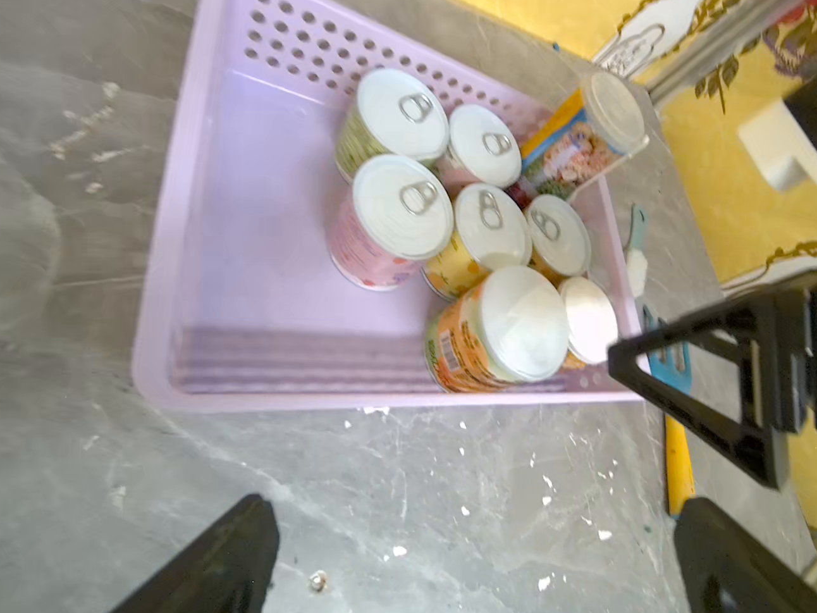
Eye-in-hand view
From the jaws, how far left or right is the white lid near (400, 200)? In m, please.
left 0.047m
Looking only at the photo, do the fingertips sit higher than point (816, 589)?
yes
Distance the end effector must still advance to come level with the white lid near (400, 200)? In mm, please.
225mm
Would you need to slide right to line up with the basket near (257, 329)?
no
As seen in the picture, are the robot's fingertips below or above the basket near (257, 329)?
below
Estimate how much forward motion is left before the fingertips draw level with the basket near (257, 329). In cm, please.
16.7cm
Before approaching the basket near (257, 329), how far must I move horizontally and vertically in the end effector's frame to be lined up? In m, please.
left 0.135m, down 0.061m
